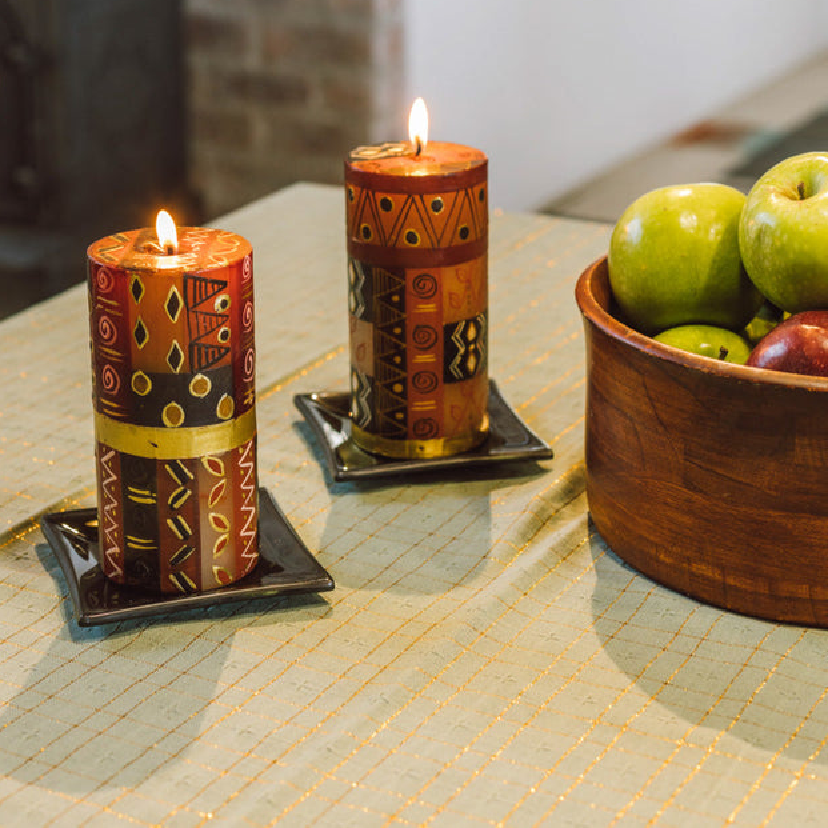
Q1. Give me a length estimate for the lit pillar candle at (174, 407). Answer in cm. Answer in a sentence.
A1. In real life, the lit pillar candle at (174, 407) is about 16.2 cm long.

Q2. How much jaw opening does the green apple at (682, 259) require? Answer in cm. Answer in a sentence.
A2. The estimated width of the green apple at (682, 259) is 6.2 cm.

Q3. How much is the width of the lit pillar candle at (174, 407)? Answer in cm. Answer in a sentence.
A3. To fit around the lit pillar candle at (174, 407), the fingers should spread 6.7 cm.

